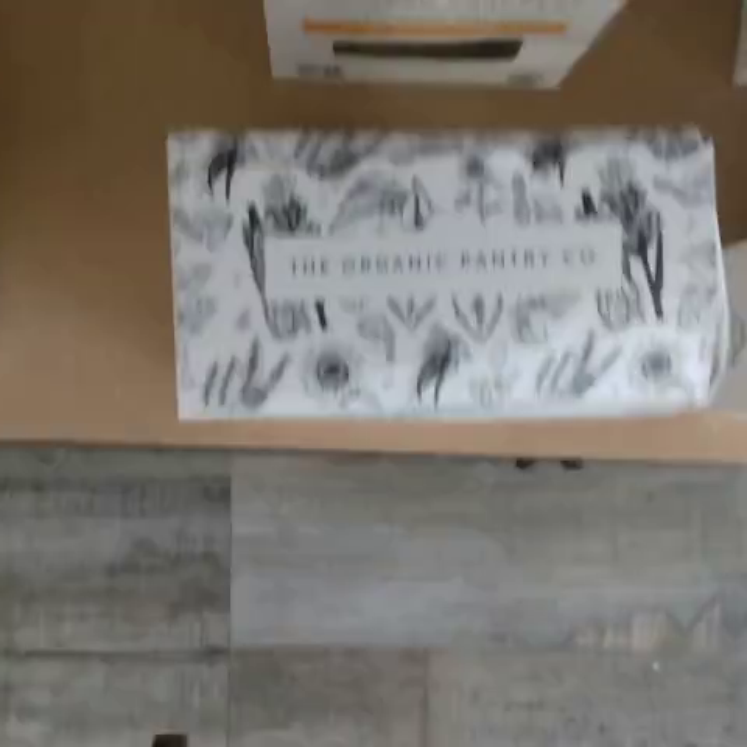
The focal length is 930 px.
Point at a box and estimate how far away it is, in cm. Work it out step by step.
Position in the image: (514, 42)
Edges: (270, 43), (592, 43)
Apparent size = 592 - 270 = 322 px
True size: about 11.8 cm
Distance from the camera = focal length * true size / apparent size = 930 * 11.8 / 322 = 34.1 cm
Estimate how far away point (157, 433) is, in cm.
39.5
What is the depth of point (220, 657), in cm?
46.3
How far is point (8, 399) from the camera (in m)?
0.396
